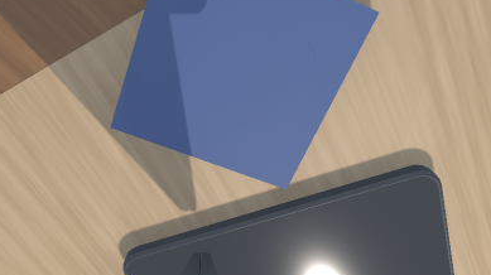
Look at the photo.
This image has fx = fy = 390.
To line the gripper up with the tile at <236, 58>, it needs to move 1.4 cm right.
Right now, the phone at <313, 254> is 4.9 cm from the gripper tips.
Depth-wise, along the approach, the tile at <236, 58> lies in front of the fingers by 1.1 cm.
The lateral and vertical move bringing the gripper in line with the spot at pixel <145, 189> is 2.4 cm left and 2.3 cm up.
The up/down move of the end effector in its own frame that lines it up with the tile at <236, 58> is 8.0 cm up.
The end effector points straight at the spot at pixel <224, 225> after shifting 0.9 cm right and 0.8 cm up.
